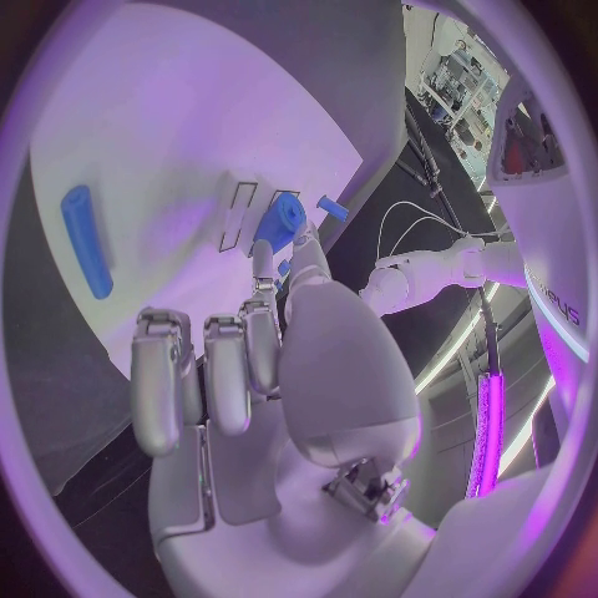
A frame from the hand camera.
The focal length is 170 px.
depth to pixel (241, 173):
10.4 cm
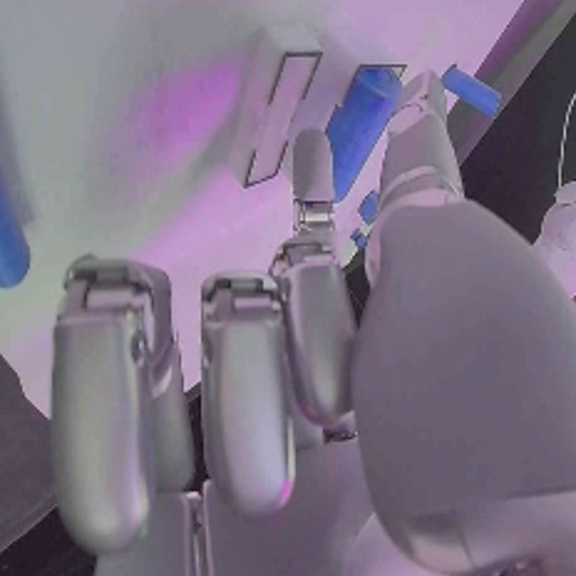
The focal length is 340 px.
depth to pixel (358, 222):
33.2 cm
